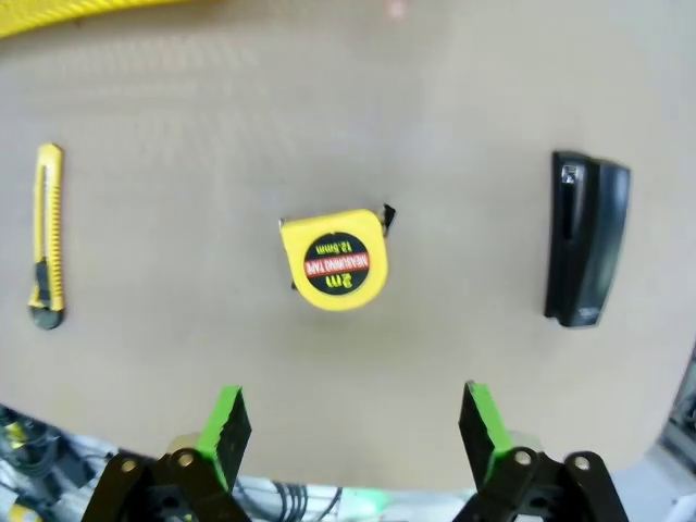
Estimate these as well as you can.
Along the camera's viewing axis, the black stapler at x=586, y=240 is 214 mm out.
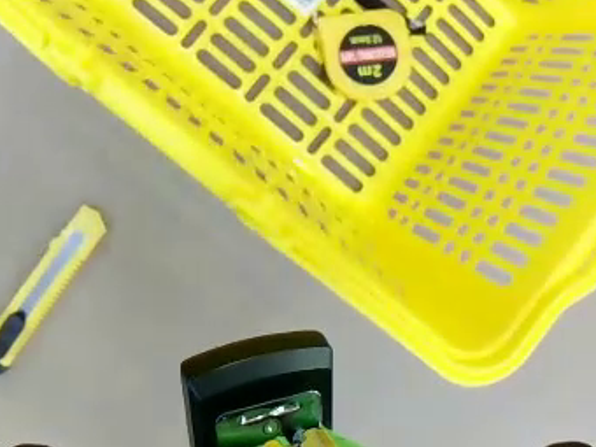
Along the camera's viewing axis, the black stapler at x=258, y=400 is 121 mm out.
